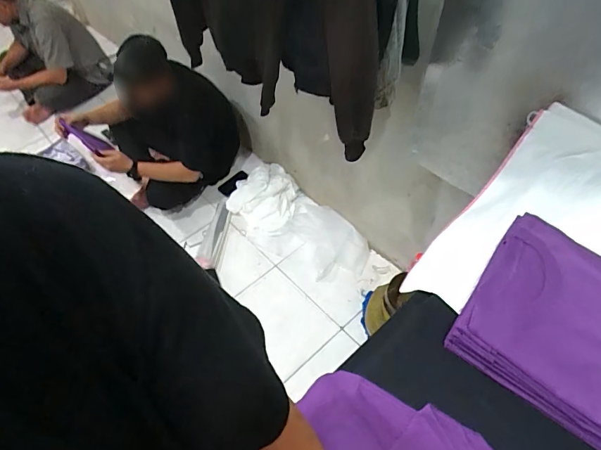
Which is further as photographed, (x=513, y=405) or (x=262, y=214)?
(x=262, y=214)

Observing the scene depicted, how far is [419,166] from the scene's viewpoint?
1.303 metres

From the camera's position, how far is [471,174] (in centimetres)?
121.4

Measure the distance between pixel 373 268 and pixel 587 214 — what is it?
912mm

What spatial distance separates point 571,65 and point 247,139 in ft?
4.387

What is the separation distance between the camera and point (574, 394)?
538 millimetres

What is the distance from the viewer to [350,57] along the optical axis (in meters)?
0.708

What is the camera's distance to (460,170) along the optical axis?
1221 millimetres

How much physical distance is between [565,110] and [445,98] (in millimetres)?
396

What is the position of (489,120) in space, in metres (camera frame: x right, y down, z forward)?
(0.503, -0.278, 1.064)

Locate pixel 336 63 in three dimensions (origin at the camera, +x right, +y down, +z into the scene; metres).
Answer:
(0.067, -0.303, 0.750)

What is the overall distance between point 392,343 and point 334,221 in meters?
1.025

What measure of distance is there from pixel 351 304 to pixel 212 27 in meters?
1.066

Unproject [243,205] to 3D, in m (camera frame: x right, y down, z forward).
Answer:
(-0.252, -0.086, 1.777)

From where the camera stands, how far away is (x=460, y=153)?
46.34 inches

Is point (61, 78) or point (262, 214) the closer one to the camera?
point (262, 214)

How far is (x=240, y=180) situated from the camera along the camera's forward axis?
5.957ft

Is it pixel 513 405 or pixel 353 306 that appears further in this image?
pixel 353 306

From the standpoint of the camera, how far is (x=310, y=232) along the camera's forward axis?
1662 mm

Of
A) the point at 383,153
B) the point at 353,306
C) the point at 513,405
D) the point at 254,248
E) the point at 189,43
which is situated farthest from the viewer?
the point at 254,248

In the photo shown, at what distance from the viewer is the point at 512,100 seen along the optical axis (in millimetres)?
998

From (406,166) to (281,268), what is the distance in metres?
0.645

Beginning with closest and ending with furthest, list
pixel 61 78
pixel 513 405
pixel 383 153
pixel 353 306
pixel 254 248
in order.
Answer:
pixel 513 405
pixel 383 153
pixel 353 306
pixel 254 248
pixel 61 78
